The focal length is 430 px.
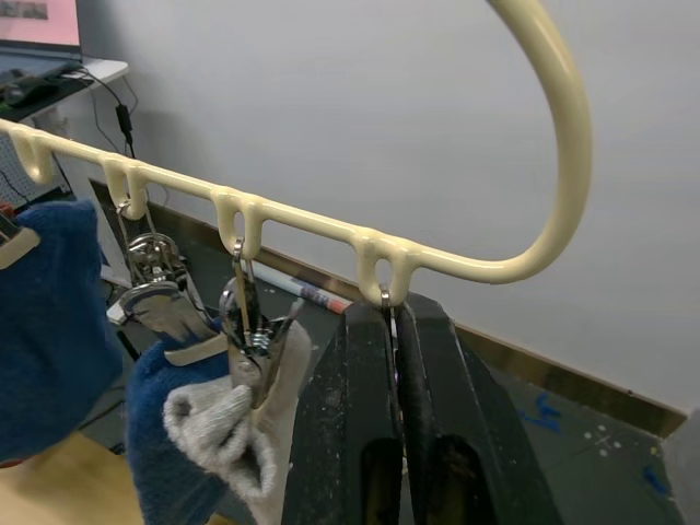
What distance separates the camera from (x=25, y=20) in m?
1.049

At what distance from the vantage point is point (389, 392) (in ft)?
0.216

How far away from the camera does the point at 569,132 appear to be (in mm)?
68

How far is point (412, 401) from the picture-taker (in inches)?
2.74

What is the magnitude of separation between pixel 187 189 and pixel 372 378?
0.222 ft

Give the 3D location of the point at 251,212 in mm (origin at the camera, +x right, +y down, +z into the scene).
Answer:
(-24, -12, 103)

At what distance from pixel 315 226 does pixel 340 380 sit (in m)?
0.041

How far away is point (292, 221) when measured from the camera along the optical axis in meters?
0.102

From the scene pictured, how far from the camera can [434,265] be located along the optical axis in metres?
0.093

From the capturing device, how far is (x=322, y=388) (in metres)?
0.068

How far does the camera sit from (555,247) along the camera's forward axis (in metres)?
0.080

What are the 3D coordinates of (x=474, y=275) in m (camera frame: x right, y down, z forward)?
(0.026, 0.003, 0.091)

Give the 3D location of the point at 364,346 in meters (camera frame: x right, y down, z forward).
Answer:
(0.002, 0.015, 0.075)

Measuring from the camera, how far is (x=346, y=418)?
6.3 centimetres
